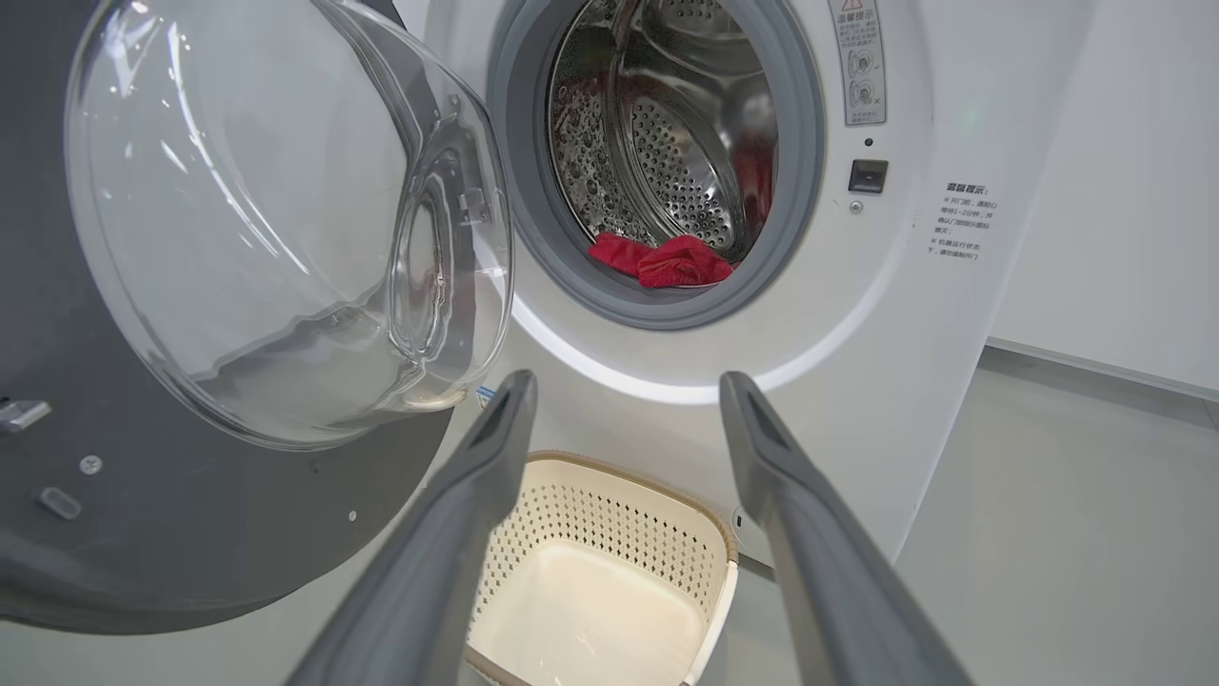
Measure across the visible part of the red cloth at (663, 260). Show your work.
Actual size ≈ 13.6 cm
Edge pixels: (598, 260), (726, 261)
Size in the image = sqrt((726 - 598)^2 + (261 - 260)^2) = 128 px
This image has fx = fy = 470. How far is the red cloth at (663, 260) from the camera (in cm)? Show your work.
Depth = focal length * actual size / size in the image = 470 * 13.6 / 128 = 49.9 cm
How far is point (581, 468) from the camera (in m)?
0.523
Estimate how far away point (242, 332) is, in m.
0.191
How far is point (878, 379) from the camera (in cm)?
34.1
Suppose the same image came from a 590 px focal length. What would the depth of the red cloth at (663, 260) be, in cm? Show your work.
Depth = focal length * actual size / size in the image = 590 * 13.6 / 128 = 62.7 cm
